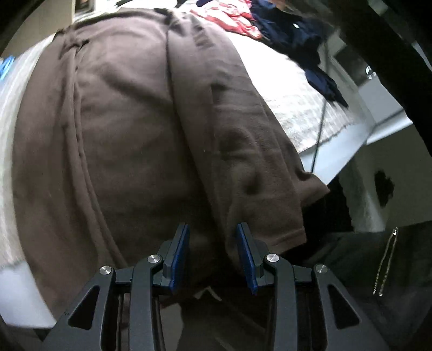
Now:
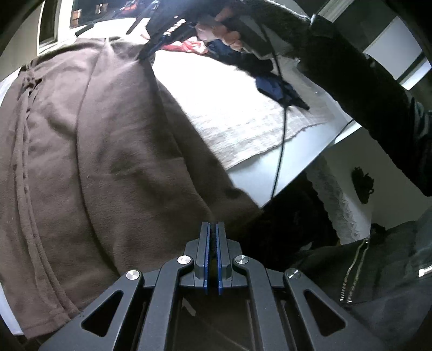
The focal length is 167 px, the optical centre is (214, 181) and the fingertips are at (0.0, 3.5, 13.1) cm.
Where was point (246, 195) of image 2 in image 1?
[316, 178]
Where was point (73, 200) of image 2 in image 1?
[151, 170]
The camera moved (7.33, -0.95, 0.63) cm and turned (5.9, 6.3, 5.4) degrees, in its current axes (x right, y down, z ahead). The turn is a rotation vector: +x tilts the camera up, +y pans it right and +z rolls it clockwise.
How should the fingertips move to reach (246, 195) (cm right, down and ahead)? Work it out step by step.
In image 1: (316, 178)
Lens distortion: too large to triangulate
Depth: about 18.7 cm
Right of the camera = (x - centre x) * depth / focal length = (246 - 214) * 18.7 / 167 = 3.6 cm
Down from the camera = (y - centre y) * depth / focal length = (195 - 181) * 18.7 / 167 = 1.6 cm
Offset = (right, down, depth) - fingertips = (3.6, 1.6, 18.7) - (0.0, 3.5, 13.1) = (3.6, -1.9, 5.6) cm
Would the fingertips close on that exact spot? no
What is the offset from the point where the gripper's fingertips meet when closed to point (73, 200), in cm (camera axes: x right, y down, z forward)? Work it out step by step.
In image 1: (151, 170)
Lens distortion: too large to triangulate
Depth: about 11.8 cm
Right of the camera: about -13.7 cm
Down from the camera: about 1.8 cm
Offset = (right, down, depth) - fingertips = (-13.7, 1.8, 11.8) - (0.0, 3.5, 13.1) = (-13.7, -1.7, -1.3) cm
Would the fingertips close on that exact spot? no
